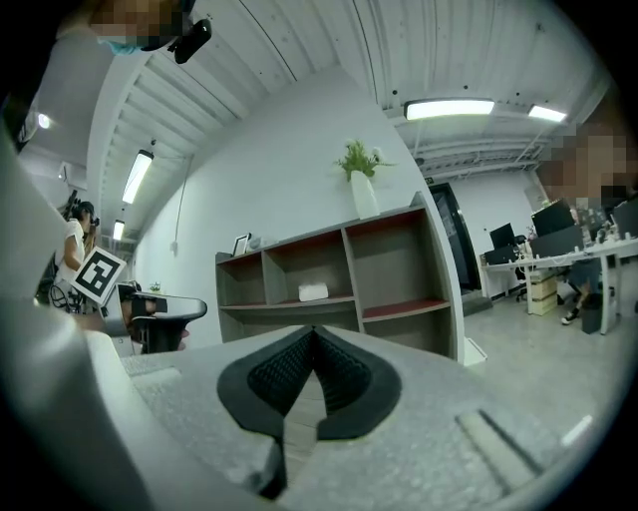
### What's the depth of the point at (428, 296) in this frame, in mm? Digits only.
432

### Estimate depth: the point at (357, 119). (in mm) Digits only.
630

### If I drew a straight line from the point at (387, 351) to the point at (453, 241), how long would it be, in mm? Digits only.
3654

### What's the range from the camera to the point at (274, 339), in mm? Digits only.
85

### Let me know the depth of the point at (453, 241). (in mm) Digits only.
2474

